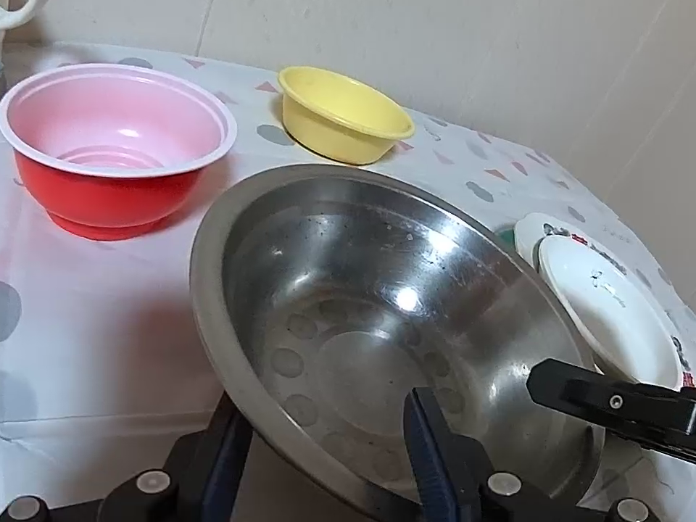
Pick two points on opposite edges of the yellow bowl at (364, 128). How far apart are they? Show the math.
True size ≈ 8.9 cm
Opposite edges: (282, 92), (394, 142)
Size in pixels = √((394 − 282)² + (142 − 92)²) = 123 px
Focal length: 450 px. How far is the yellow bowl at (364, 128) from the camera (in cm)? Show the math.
Distance from the camera = focal length × true size ÷ size in pixels = 450 × 8.9 ÷ 123 = 32.6 cm
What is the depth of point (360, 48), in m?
0.46
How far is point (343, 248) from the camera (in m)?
0.21
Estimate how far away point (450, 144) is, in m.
0.47
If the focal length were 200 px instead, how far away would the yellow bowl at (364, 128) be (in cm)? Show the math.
Distance from the camera = focal length × true size ÷ size in pixels = 200 × 8.9 ÷ 123 = 14.5 cm
